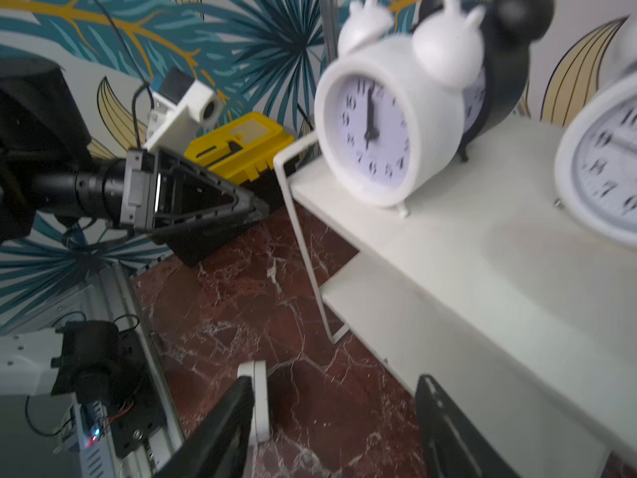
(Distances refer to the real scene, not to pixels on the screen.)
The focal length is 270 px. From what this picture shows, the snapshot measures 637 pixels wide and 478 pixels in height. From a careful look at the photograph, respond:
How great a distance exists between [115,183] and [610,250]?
361mm

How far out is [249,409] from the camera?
0.094 metres

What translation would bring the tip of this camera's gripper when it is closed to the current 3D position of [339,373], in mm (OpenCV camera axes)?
(31, 158, 349)

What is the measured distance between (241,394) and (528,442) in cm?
28.1

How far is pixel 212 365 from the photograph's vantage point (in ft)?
1.607

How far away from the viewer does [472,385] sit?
26.1 cm

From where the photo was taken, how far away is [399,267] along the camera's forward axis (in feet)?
0.520

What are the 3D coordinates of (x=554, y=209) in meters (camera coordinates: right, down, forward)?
(0.152, -0.018, 0.163)

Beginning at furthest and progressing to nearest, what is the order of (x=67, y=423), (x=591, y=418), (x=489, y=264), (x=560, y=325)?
1. (x=67, y=423)
2. (x=489, y=264)
3. (x=560, y=325)
4. (x=591, y=418)

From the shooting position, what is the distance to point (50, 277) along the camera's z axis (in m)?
0.620

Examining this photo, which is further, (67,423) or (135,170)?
(67,423)

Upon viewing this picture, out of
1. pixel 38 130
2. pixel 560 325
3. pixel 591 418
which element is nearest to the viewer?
pixel 591 418

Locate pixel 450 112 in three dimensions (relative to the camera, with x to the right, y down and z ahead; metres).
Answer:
(0.069, -0.061, 0.135)

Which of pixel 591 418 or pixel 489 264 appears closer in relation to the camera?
pixel 591 418

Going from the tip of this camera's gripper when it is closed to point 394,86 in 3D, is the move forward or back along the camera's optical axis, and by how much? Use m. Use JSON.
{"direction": "forward", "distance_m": 0.032}

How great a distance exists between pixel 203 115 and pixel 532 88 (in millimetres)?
536

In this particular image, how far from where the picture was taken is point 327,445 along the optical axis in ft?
1.276

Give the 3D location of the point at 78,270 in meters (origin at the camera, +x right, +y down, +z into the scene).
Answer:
(-0.547, 0.067, 0.648)

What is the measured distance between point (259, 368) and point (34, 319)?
0.573 metres

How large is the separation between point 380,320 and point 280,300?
10.79 inches

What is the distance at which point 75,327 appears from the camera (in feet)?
1.303

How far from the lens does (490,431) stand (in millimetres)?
238

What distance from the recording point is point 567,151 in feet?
0.444

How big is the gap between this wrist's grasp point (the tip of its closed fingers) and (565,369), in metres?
0.105

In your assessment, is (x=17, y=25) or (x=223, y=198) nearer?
(x=223, y=198)

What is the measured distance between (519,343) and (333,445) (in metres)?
0.357

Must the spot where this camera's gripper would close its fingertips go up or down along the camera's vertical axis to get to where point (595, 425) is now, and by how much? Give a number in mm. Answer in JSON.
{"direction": "down", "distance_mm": 20}
